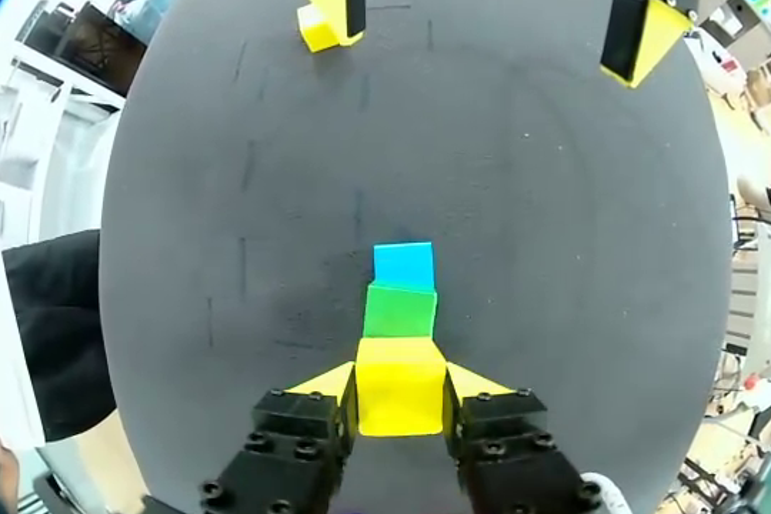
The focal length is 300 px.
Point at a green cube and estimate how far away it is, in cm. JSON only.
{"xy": [396, 311], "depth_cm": 12.7}
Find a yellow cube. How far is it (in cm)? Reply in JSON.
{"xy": [400, 369], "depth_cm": 10.0}
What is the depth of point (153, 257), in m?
0.197
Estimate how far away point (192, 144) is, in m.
0.197
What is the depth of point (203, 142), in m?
0.196
